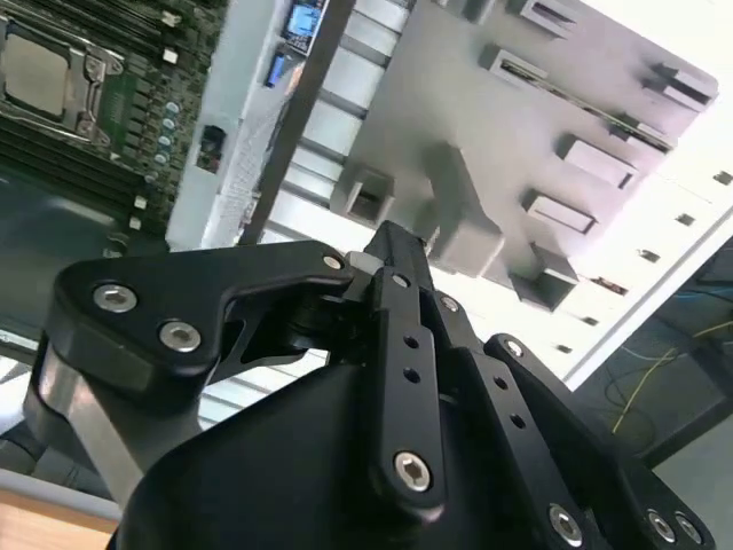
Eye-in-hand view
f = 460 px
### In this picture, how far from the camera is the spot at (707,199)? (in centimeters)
36.4cm

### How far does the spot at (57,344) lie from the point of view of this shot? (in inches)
2.9in

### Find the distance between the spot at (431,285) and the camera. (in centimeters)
13.8cm

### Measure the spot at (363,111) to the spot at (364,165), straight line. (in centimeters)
4.0cm

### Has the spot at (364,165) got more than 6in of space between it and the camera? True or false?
true

